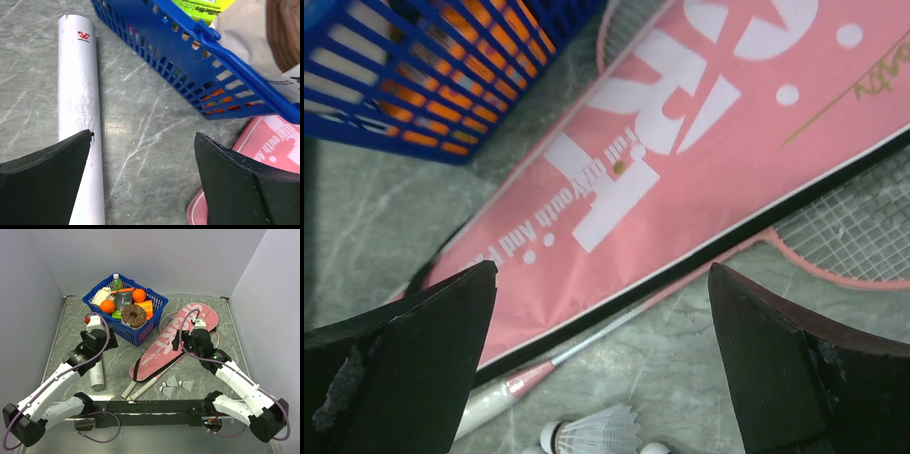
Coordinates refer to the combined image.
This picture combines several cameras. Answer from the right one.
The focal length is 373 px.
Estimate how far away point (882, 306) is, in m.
0.272
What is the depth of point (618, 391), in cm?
31.6
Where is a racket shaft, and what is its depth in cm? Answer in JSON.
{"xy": [603, 331], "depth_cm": 31.2}
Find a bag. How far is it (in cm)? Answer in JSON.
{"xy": [684, 161], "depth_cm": 28.5}
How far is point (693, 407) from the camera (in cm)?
29.8
